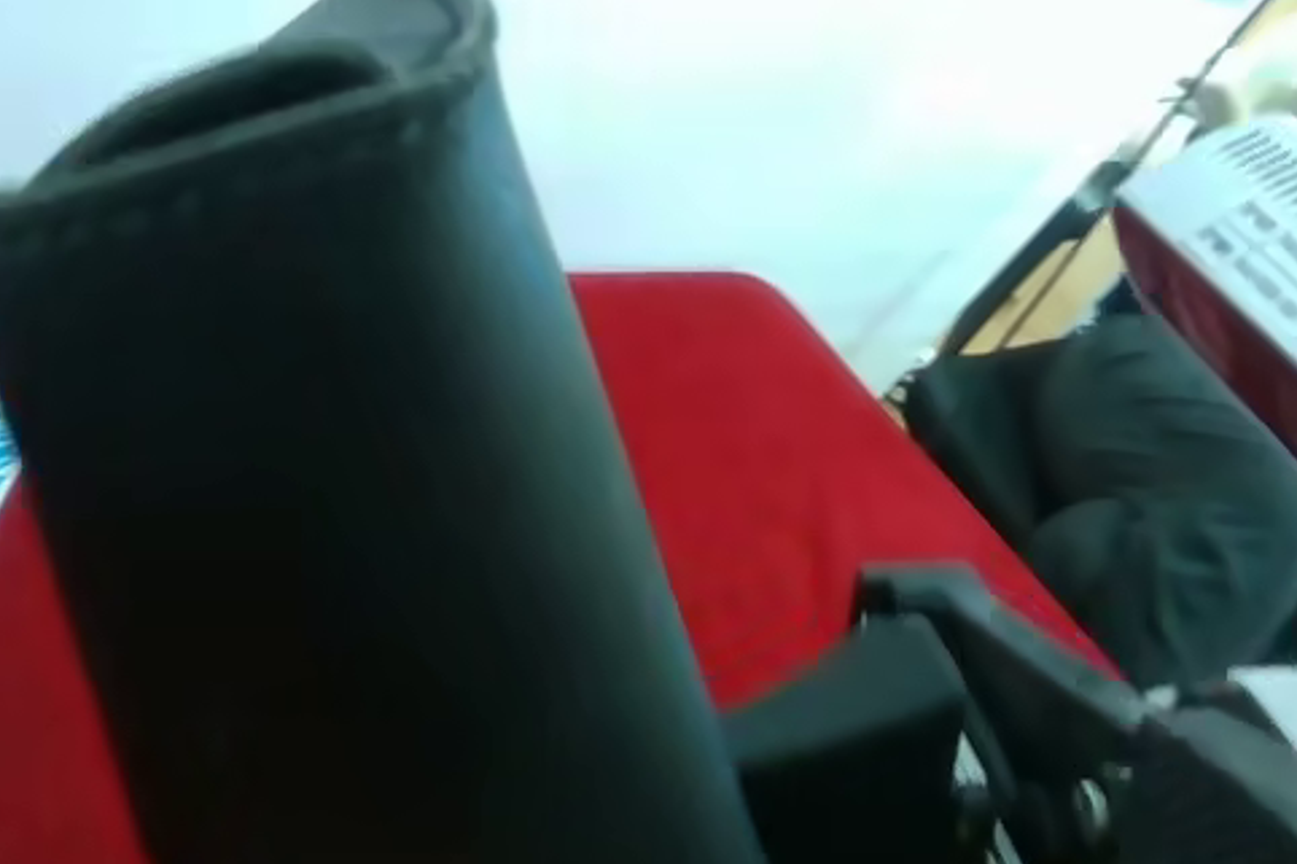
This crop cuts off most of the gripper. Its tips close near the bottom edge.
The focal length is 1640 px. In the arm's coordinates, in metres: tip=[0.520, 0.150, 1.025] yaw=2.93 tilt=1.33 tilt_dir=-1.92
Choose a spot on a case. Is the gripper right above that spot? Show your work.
Case: pixel (369, 604)
Spot straight below the gripper: below the picture
Offset right in the picture ≈ -0.019 m
Offset up in the picture ≈ 0.004 m
Picture right, in the arm's axes = (cos(yaw), sin(yaw)) = (cos(2.93), sin(2.93)) = (-0.978, 0.210)
Picture up, in the arm's axes = (-sin(yaw), cos(yaw)) = (-0.210, -0.978)
Move = offset right × picture right + offset up × picture up = -0.019 × (-0.978, 0.210) + 0.004 × (-0.210, -0.978) = (0.018, -0.008) m
Target = tip + move = (0.520, 0.150) + (0.018, -0.008) = (0.538, 0.142) m
Length of the move = √(0.018² + (-0.008)²) = 0.01970 m
Lined up (within 0.02 m)? 0.01970 < 0.02, so yes
